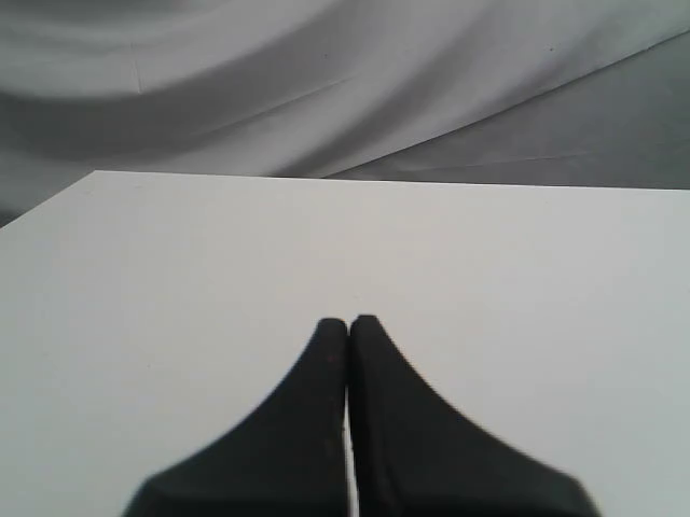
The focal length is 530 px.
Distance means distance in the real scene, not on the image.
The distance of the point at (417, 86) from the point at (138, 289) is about 778 millimeters.
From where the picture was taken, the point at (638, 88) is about 1079 millimeters away.
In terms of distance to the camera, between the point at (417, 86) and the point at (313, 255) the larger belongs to the point at (417, 86).
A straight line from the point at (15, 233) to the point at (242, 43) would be 628 millimeters long.
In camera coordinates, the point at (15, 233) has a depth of 628 millimeters.
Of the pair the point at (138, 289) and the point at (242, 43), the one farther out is the point at (242, 43).
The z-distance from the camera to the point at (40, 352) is 440 millimeters.
